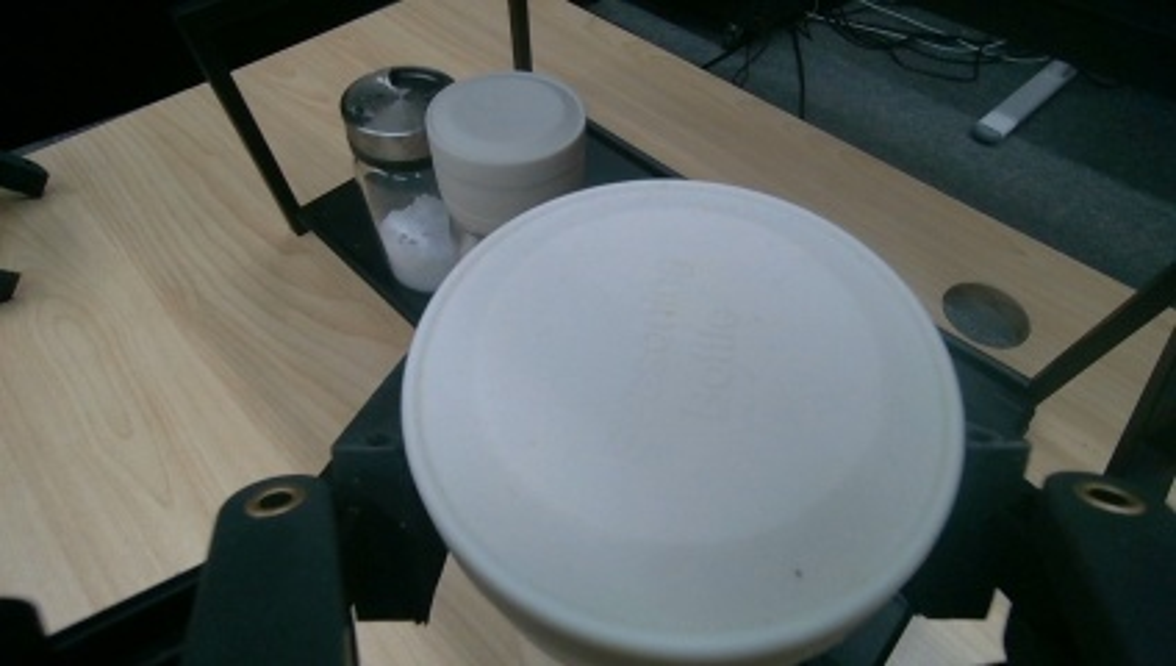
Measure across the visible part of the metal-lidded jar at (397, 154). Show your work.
Physical span ≈ 11.3 cm
Opposite edges: (395, 67), (402, 284)
Span in pixels = sqrt((402 - 395)^2 + (284 - 67)^2) = 217 px
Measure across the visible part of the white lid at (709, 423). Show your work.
Physical span ≈ 6.4 cm
Opposite edges: (407, 386), (960, 455)
Span in pixels = sqrt((960 - 407)^2 + (455 - 386)^2) = 557 px
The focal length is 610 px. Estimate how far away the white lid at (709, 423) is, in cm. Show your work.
Depth = focal length * physical span / span in pixels = 610 * 6.4 / 557 = 7.0 cm
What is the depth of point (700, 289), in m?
0.080
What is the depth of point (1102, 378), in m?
0.342
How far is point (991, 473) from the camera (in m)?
0.071
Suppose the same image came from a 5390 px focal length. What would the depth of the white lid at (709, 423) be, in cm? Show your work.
Depth = focal length * physical span / span in pixels = 5390 * 6.4 / 557 = 61.9 cm
